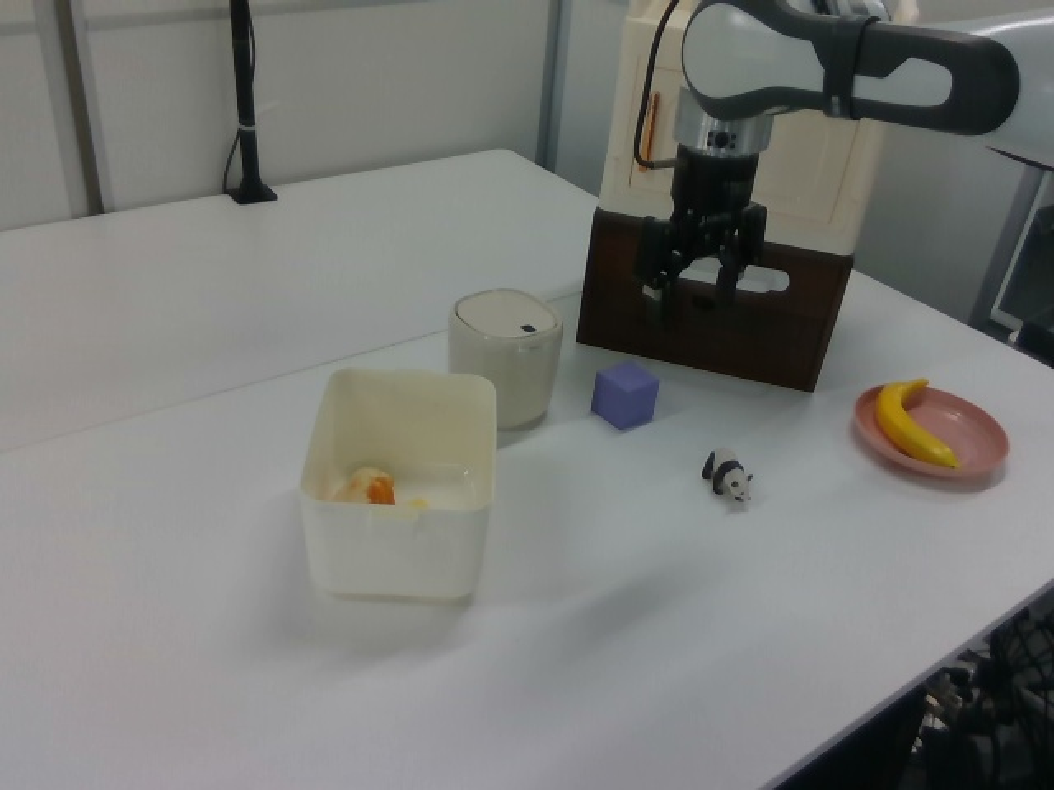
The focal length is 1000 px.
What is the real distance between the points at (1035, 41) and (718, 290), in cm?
43.8
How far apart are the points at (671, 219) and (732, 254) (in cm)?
7.9
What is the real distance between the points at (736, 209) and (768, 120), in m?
0.082
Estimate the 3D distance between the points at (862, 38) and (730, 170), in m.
0.236
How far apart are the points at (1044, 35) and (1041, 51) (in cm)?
1.1
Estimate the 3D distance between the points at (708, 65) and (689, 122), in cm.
14.5
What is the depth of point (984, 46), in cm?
61.6
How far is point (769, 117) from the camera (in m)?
0.876
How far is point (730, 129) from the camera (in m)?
0.866
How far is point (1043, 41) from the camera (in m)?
0.608
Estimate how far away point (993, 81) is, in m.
0.614
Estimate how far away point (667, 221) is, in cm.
92.2
